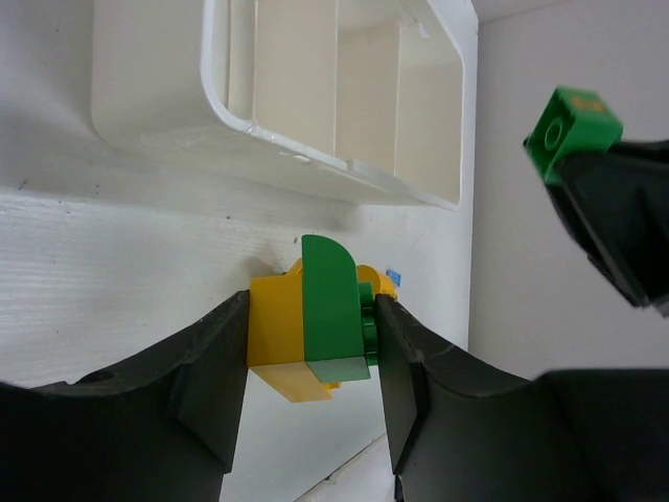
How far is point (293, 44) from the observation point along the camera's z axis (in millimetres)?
244

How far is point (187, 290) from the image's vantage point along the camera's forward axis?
230mm

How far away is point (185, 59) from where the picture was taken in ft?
0.417

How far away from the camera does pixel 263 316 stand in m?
0.138

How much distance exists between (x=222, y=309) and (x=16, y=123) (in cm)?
11.9

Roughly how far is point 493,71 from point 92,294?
2.880ft

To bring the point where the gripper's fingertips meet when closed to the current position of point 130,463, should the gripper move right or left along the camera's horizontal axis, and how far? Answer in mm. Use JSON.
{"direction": "left", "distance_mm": 25}

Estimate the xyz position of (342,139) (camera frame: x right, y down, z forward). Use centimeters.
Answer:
(0.4, -9.3, 32.5)

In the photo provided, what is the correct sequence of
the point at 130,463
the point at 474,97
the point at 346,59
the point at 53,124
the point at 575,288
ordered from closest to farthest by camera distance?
the point at 130,463
the point at 53,124
the point at 346,59
the point at 575,288
the point at 474,97

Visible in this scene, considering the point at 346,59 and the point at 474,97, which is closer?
the point at 346,59

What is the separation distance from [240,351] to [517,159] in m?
0.812

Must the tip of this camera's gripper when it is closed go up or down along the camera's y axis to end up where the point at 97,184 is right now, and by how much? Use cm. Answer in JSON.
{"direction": "up", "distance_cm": 4.9}

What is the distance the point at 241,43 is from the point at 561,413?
275 mm

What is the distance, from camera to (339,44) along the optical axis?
0.326 metres

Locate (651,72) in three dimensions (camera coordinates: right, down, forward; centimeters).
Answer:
(54.0, -31.6, 69.4)

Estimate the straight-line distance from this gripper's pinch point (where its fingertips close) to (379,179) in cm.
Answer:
9.7

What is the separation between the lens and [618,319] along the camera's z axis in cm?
69.9

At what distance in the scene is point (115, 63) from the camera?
0.163 meters

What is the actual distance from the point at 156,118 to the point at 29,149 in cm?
6.0

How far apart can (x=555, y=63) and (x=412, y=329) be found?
872 mm

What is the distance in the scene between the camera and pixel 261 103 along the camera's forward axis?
0.257 meters

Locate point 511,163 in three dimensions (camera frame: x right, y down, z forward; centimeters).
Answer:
(34.7, -18.5, 80.6)

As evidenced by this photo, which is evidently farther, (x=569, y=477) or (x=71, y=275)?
(x=71, y=275)

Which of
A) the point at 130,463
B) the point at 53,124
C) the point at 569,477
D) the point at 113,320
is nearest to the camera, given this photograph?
the point at 569,477

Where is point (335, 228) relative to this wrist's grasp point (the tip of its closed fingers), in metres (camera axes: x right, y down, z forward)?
(0.004, -0.041, 0.212)

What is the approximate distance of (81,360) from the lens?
18.1cm
